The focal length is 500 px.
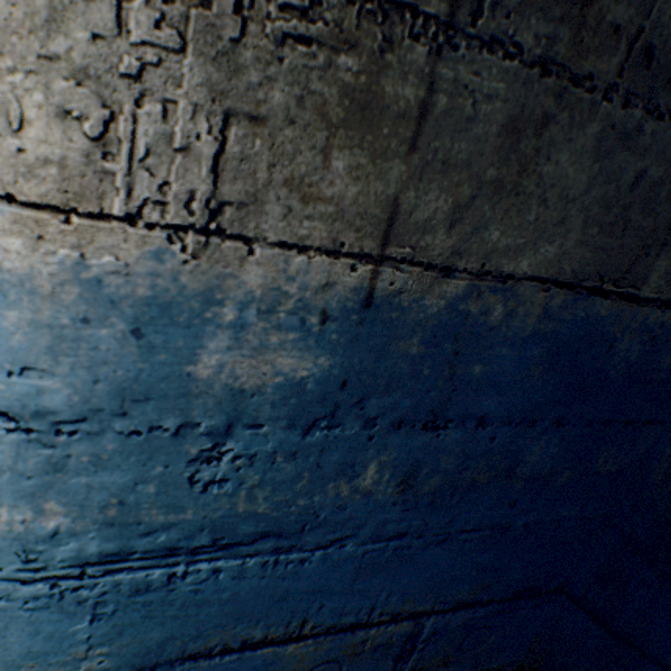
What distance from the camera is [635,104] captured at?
825 millimetres

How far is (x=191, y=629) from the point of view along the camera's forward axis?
1.10 meters

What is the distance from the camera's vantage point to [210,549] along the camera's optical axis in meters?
1.00

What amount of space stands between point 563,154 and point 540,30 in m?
0.20

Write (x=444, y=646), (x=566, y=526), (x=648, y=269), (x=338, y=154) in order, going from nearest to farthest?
(x=338, y=154)
(x=648, y=269)
(x=566, y=526)
(x=444, y=646)

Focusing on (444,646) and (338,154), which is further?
(444,646)

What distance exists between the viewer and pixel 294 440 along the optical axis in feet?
3.08

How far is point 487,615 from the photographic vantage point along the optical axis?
153cm

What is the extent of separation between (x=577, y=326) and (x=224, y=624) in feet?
3.25

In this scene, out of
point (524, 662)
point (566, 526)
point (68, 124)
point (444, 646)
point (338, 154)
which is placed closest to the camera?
point (68, 124)

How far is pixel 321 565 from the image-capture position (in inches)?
45.1

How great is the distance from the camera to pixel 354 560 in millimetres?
1178

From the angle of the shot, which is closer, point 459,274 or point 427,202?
point 427,202

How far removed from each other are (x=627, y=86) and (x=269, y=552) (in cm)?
109

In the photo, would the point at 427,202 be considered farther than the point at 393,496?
No

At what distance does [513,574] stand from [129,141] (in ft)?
4.83

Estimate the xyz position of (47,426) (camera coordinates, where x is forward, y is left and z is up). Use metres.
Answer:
(0.76, 0.43, -0.13)

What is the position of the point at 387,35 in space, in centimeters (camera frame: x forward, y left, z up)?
(64, -7, 40)

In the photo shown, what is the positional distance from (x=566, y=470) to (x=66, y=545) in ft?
3.71

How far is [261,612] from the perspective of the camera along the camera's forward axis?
115 centimetres

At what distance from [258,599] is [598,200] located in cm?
107

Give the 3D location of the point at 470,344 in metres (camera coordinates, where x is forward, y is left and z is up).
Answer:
(0.97, -0.26, -0.01)

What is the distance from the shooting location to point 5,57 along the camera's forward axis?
21.0 inches
